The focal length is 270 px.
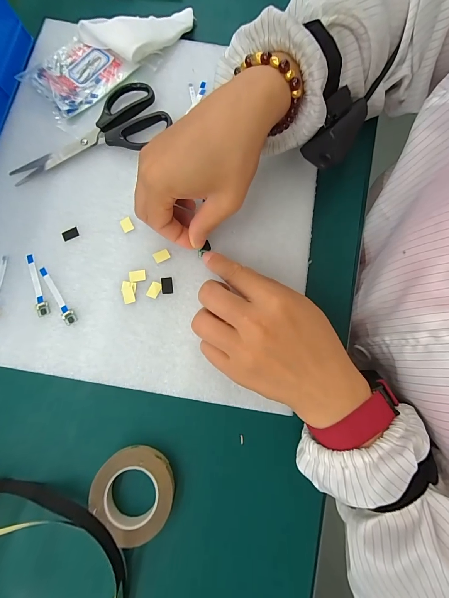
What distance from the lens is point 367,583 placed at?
8.18 inches

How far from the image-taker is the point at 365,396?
204mm

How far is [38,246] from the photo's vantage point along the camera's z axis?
0.251 meters

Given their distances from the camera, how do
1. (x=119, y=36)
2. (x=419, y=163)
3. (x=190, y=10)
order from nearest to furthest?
(x=419, y=163) → (x=119, y=36) → (x=190, y=10)

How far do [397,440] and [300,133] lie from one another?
0.767 feet

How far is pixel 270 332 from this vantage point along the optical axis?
0.192 meters

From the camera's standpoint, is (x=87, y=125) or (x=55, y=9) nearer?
(x=87, y=125)

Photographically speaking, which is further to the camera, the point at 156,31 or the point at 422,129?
the point at 156,31

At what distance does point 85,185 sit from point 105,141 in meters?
0.051

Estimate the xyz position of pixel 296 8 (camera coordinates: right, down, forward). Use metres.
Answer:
(0.058, -0.236, 0.199)

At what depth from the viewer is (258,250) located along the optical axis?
0.852 ft

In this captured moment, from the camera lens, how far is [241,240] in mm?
259

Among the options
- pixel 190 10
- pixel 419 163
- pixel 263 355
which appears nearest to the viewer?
pixel 263 355

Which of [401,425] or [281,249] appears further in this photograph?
[281,249]

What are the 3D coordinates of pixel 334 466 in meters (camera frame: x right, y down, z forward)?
(0.074, 0.112, 0.200)

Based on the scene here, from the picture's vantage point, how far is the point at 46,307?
0.244 m

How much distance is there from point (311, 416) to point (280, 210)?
182mm

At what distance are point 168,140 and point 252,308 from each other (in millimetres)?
130

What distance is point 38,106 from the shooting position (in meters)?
0.269

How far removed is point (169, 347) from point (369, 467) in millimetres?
165

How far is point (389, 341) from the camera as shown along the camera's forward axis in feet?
0.767

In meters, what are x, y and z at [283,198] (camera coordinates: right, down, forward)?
(0.059, -0.102, 0.264)

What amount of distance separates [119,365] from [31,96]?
0.979 feet
